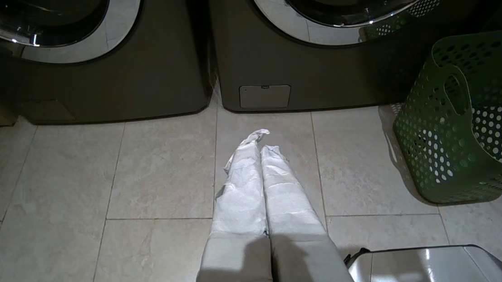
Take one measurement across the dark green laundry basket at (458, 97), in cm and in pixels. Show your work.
True size ≈ 44.5 cm
Endpoints: (458, 36), (458, 201)
Size in the image = 201 - 36 = 165 px
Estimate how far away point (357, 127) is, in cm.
103.3
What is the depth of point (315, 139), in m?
1.023
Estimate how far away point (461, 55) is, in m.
0.820
